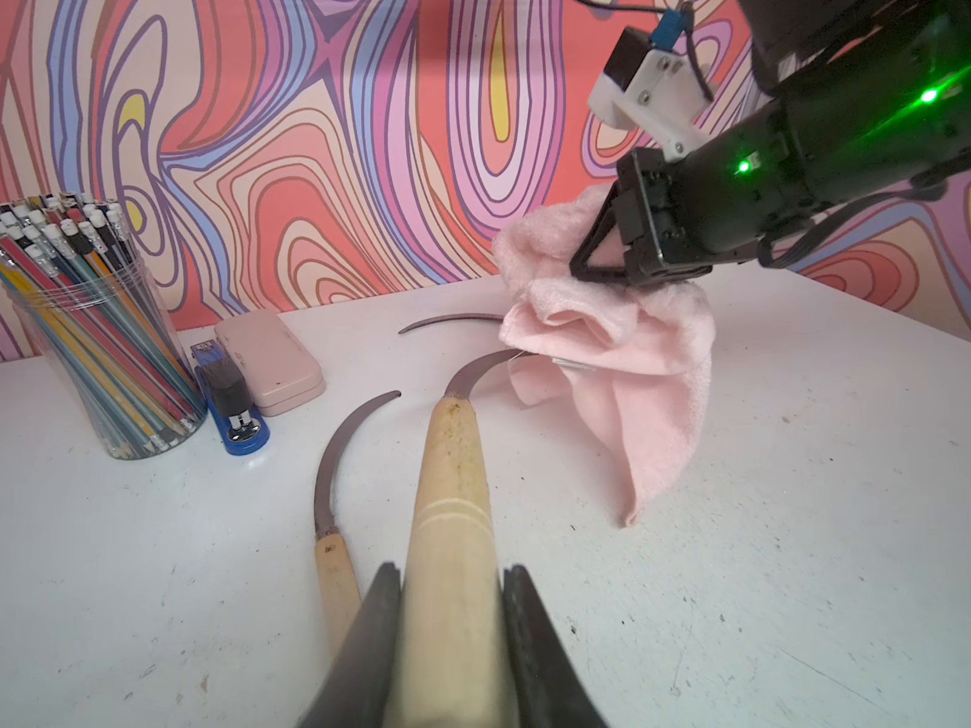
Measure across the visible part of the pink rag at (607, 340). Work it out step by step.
Physical size: about 21.6 cm
Opposite edges: (510, 223), (695, 445)
Size in the image = sqrt((695 - 510)^2 + (445 - 223)^2) = 289 px
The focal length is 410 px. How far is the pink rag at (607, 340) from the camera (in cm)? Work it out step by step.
Distance from the camera = focal length * physical size / size in the image = 410 * 21.6 / 289 = 30.6 cm
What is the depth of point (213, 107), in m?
0.464
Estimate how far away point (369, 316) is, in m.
0.545
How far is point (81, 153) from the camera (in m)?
0.443
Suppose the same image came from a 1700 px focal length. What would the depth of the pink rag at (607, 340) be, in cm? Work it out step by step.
Distance from the camera = focal length * physical size / size in the image = 1700 * 21.6 / 289 = 127.1 cm
